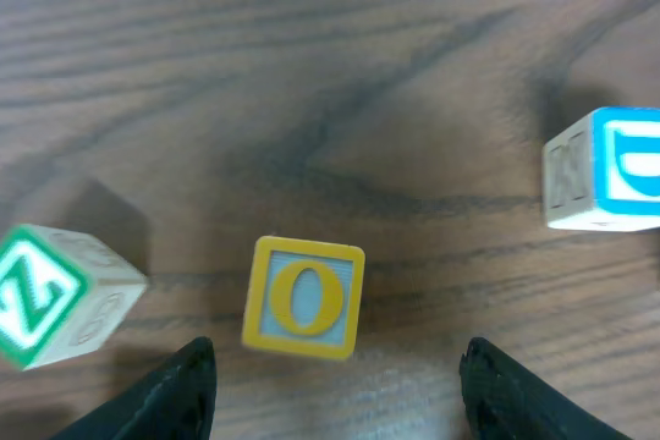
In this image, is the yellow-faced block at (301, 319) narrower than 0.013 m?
No

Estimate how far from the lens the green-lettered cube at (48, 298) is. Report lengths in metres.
Depth: 0.11 m.

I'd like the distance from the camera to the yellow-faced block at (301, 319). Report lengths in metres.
It's 0.10 m away.

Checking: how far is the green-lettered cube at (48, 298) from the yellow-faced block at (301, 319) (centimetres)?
7 cm or so.

